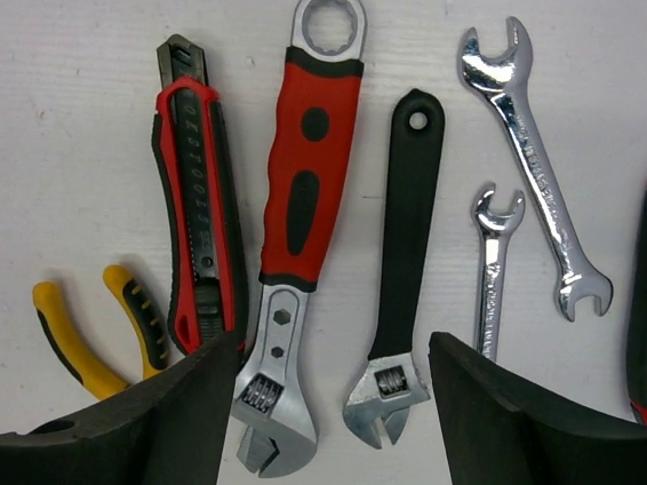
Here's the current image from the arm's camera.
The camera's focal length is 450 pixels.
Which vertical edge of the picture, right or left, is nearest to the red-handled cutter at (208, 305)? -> Left.
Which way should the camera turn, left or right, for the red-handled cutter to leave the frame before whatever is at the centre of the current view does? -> Right.
